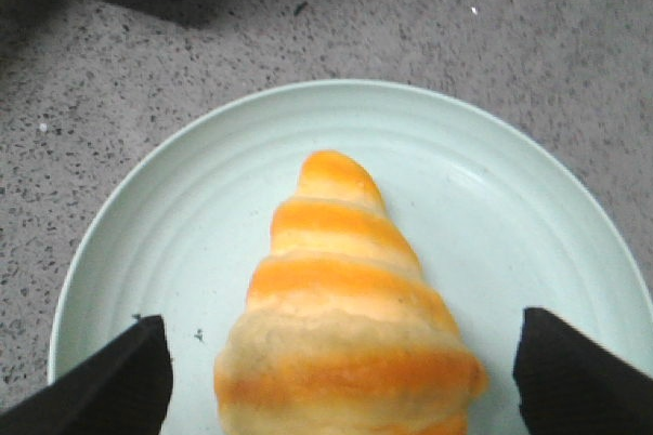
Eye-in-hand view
Relative to the end effector, the pale green plate at (509,235) falls on the right.
The fingertips would draw level with the bread at (348,376) after a forward move of 2 centimeters.
The pale green plate at (509,235) appears at a camera distance of 22 centimeters.
